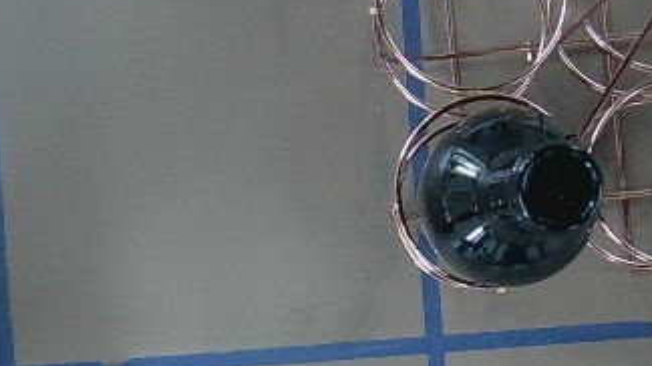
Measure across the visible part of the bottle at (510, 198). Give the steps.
True span ~ 6.7 cm
Edges: (510, 111), (510, 284)
Span in the image = 284 - 111 = 173 px
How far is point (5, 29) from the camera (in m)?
0.518
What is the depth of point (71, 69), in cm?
51.9
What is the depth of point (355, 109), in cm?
52.0
